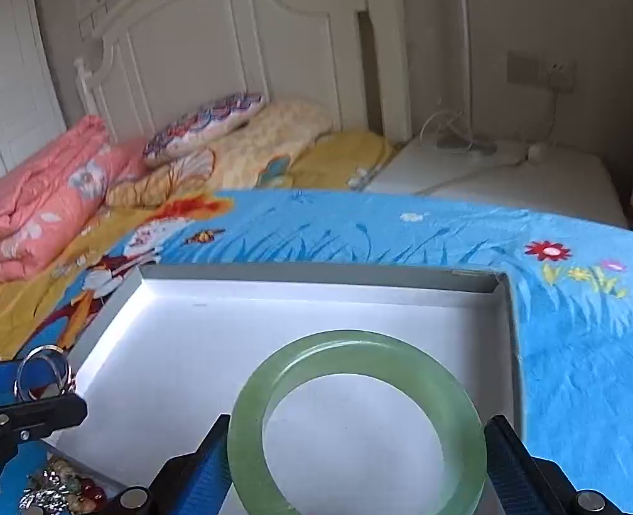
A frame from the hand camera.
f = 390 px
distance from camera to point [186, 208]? Around 47.8 centimetres.
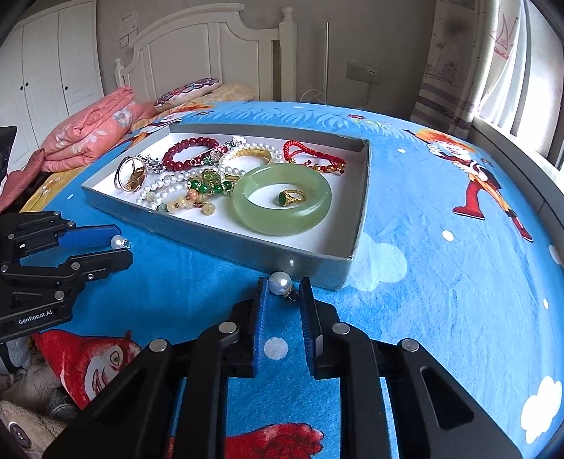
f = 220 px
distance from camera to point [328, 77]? Around 94.3 centimetres.
